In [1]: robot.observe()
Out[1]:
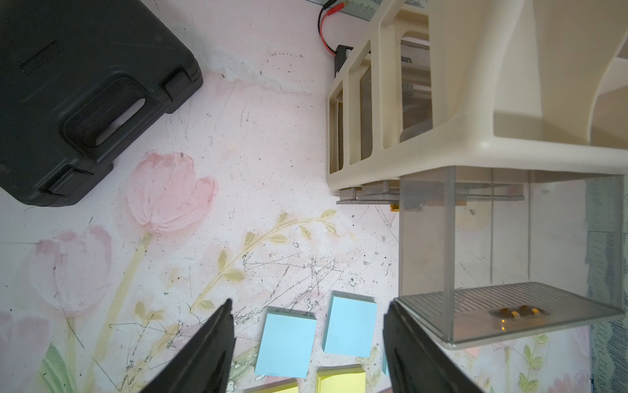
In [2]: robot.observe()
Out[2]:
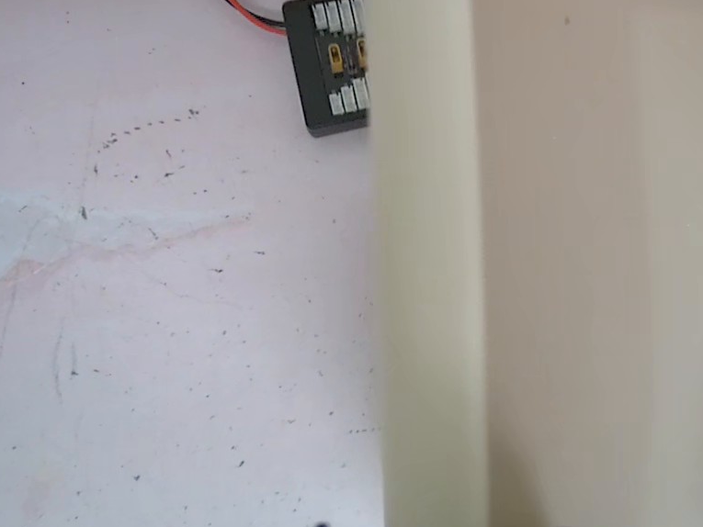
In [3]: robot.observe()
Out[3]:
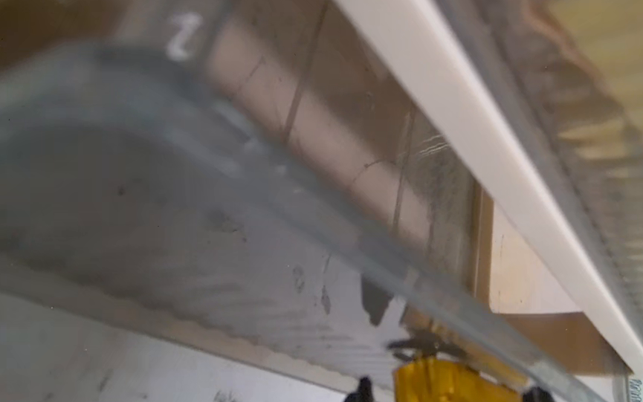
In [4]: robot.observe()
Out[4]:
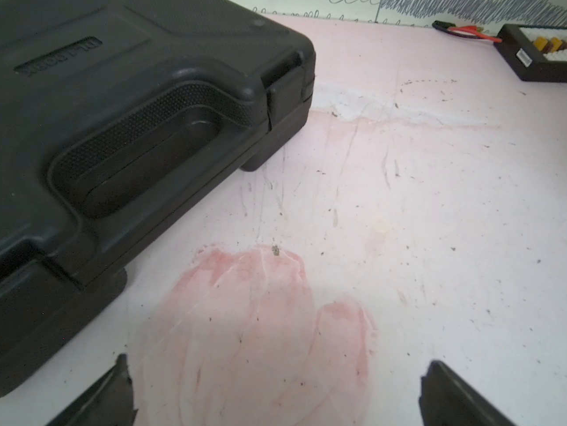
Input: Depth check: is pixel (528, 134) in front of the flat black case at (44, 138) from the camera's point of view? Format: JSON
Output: {"value": false}
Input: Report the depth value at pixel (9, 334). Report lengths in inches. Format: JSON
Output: {"value_in": 4.1}
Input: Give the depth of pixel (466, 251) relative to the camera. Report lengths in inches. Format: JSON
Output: {"value_in": 7.2}
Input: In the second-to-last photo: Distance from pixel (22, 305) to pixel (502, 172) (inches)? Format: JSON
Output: {"value_in": 3.4}
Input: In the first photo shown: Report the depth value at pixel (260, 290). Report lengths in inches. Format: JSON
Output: {"value_in": 12.8}
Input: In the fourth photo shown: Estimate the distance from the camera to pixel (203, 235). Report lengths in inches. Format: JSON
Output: {"value_in": 7.0}
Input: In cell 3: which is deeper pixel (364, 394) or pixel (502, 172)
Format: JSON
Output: {"value": "pixel (364, 394)"}
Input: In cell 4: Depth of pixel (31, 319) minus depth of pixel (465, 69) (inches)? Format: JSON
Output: {"value_in": -7.3}
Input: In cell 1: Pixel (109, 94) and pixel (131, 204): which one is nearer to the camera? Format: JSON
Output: {"value": "pixel (109, 94)"}
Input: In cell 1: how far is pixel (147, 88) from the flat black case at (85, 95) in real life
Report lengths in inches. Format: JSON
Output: {"value_in": 2.3}
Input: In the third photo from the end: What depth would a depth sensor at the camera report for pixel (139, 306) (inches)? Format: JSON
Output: {"value_in": 13.3}
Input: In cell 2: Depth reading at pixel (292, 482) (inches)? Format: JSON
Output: {"value_in": 12.8}
